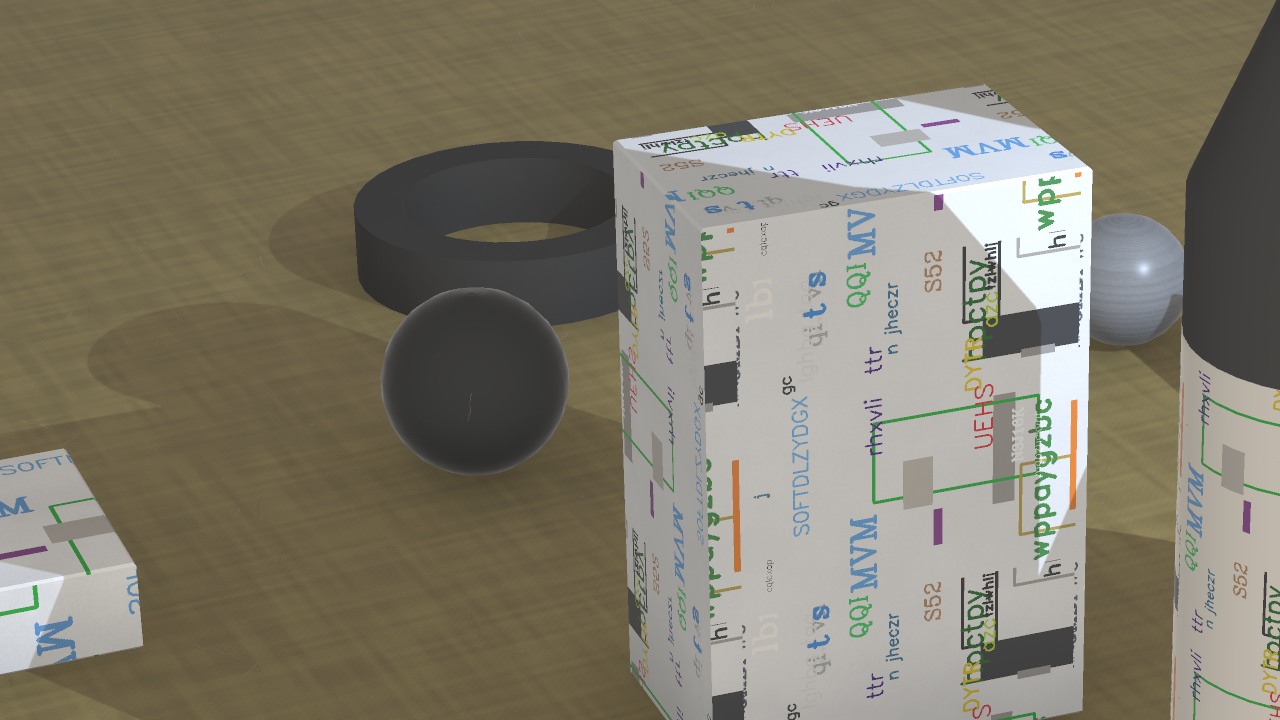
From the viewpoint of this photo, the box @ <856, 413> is 41 inches away.
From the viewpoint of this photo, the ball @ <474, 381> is 47 inches away.
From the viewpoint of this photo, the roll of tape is 56 inches away.
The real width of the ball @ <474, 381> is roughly 2 inches.
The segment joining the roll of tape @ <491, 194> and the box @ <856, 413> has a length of 16 inches.
